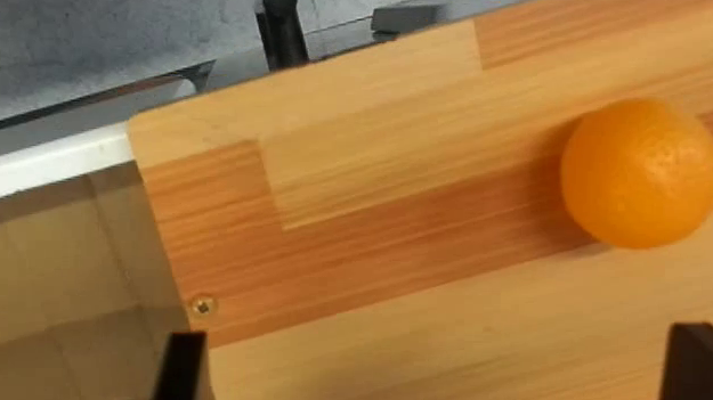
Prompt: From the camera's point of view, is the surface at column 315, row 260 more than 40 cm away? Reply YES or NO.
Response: NO.

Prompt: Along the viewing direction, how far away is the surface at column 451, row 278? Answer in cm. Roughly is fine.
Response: About 27 cm.

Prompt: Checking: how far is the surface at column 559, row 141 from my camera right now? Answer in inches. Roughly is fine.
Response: About 11 in.

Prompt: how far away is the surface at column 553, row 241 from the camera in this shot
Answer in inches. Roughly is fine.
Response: About 11 in.

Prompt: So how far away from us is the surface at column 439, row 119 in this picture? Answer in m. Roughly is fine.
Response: About 0.26 m.

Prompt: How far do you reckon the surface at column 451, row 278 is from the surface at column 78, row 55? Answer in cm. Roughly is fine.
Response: About 64 cm.

